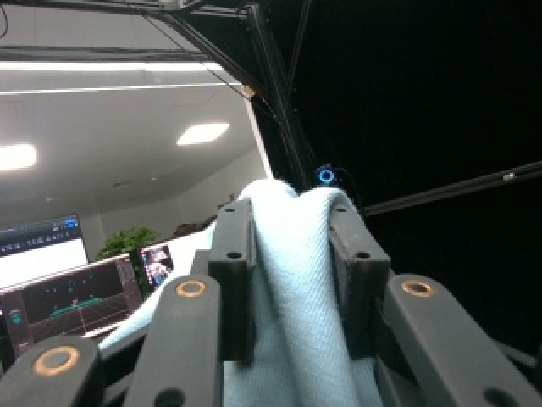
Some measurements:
Estimate the camera's range to pixel (x=22, y=82).
Options: 1.37 meters | 0.37 meters | 2.64 meters | 0.71 meters
2.64 meters
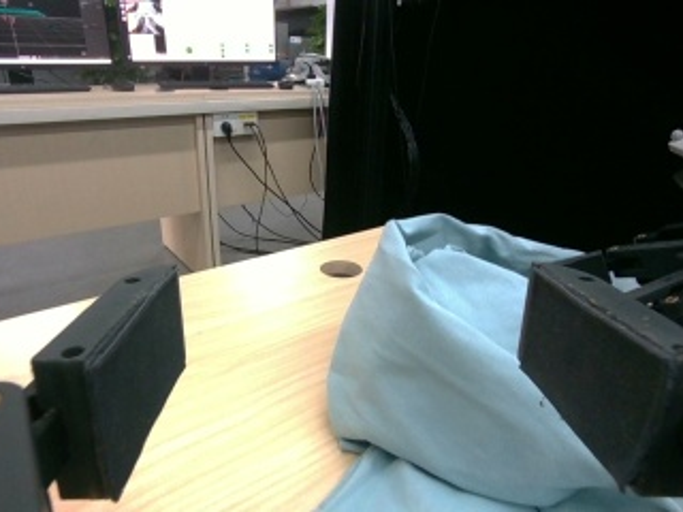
Estimate the camera's range to pixel (x=402, y=120).
Options: 1.52 meters | 2.14 meters | 3.01 meters
1.52 meters
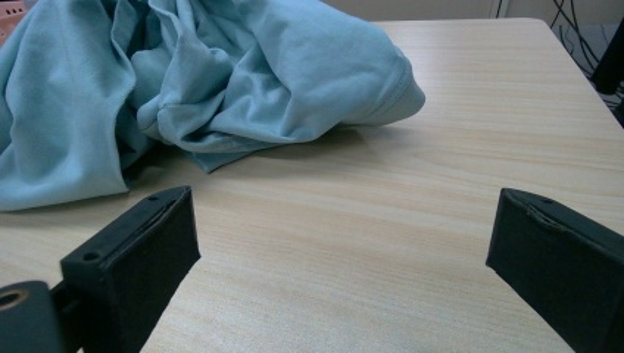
Estimate the camera's range to pixel (x=605, y=161).
Options: 0.13 meters | 0.19 meters | 0.09 meters | 0.06 meters
0.19 meters
